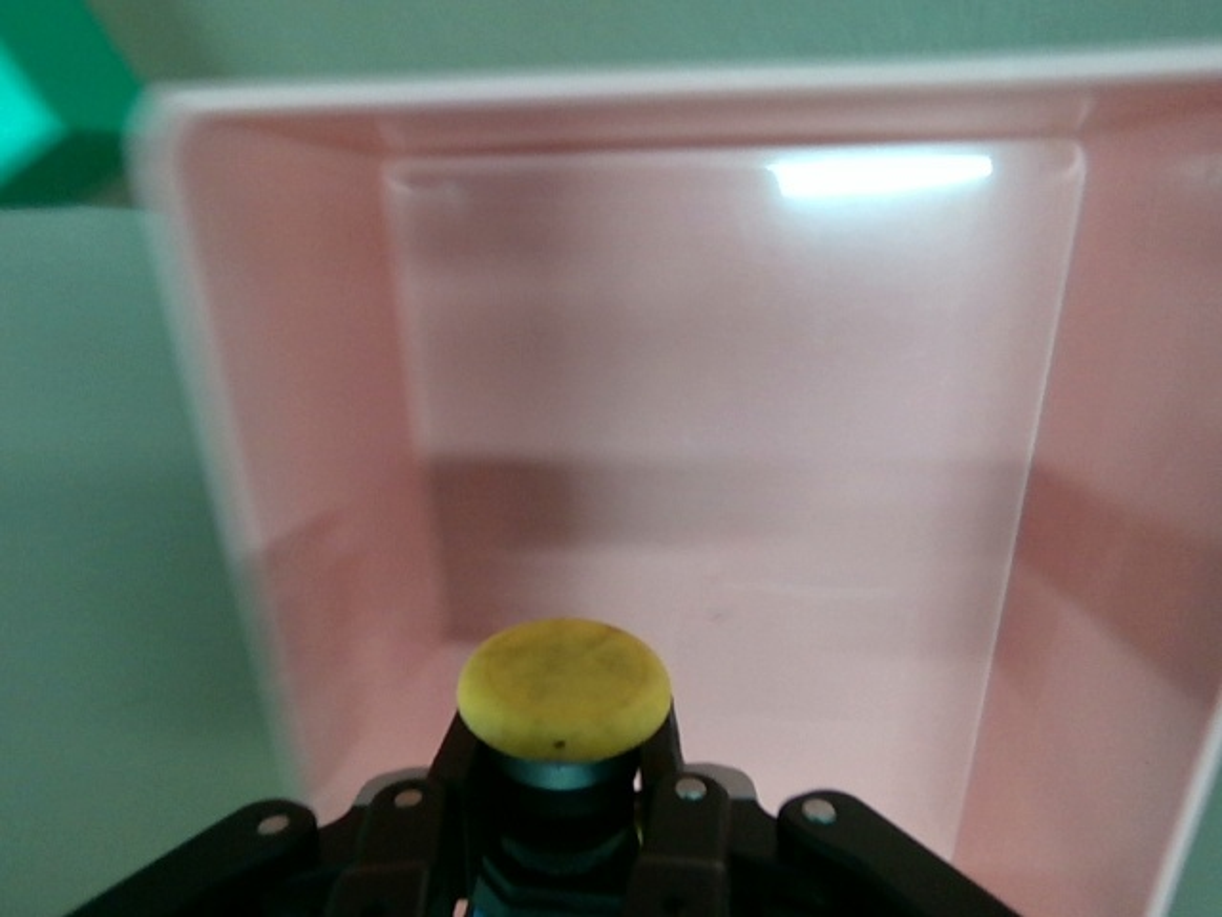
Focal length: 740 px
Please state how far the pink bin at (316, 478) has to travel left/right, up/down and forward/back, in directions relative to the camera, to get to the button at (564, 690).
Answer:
8.0 cm to the right, 3.6 cm down, 8.6 cm back
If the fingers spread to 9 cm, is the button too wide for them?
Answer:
No
